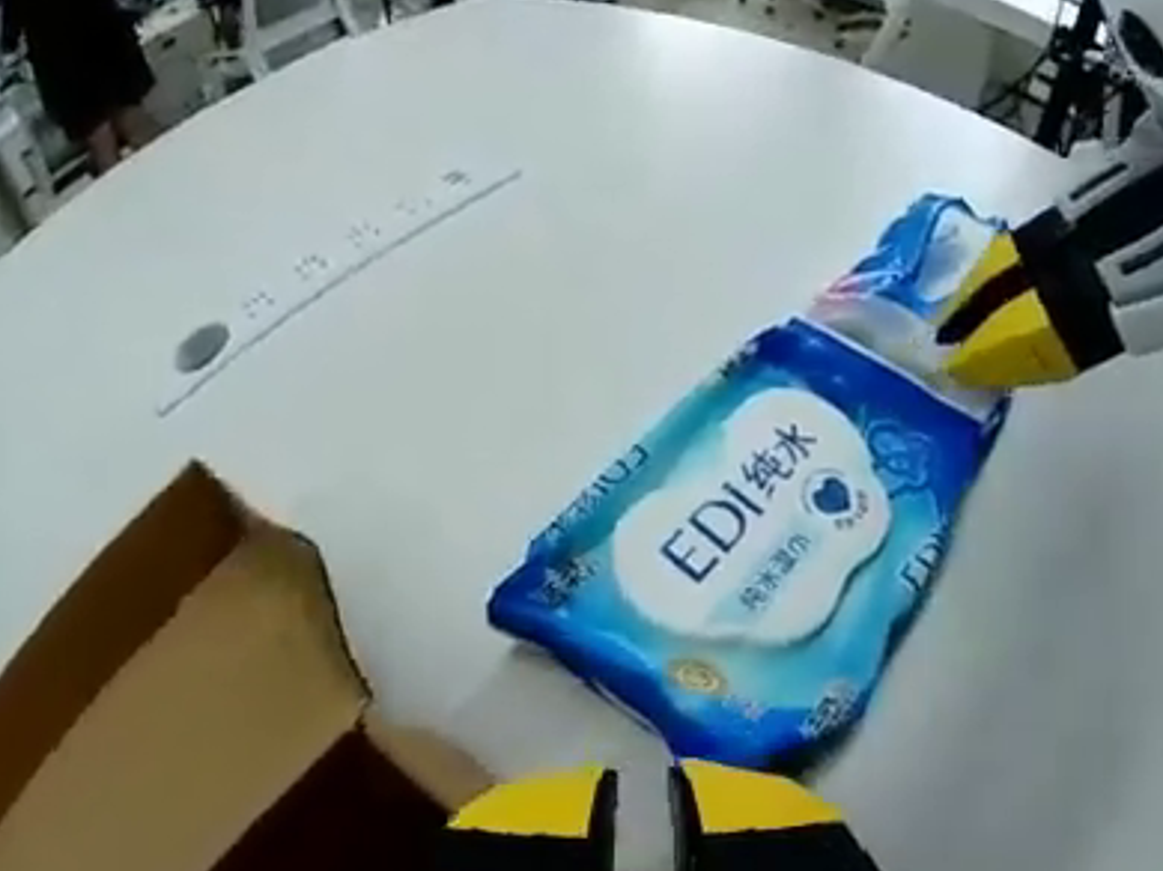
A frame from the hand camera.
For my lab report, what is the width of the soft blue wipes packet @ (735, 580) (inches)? 4.3 in
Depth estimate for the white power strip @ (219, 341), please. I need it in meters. 0.312 m
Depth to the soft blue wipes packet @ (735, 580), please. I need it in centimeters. 19.9 cm
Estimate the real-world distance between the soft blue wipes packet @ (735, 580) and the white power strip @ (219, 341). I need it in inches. 13.1 in
